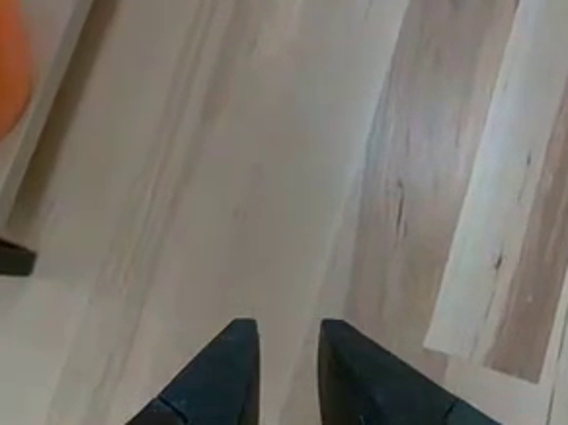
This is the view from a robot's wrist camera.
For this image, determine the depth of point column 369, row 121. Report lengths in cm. 26.5 cm
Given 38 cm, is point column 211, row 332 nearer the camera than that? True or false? True
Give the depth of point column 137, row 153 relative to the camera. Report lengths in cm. 26.4 cm
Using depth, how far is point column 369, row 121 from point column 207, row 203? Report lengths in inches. 2.9 in
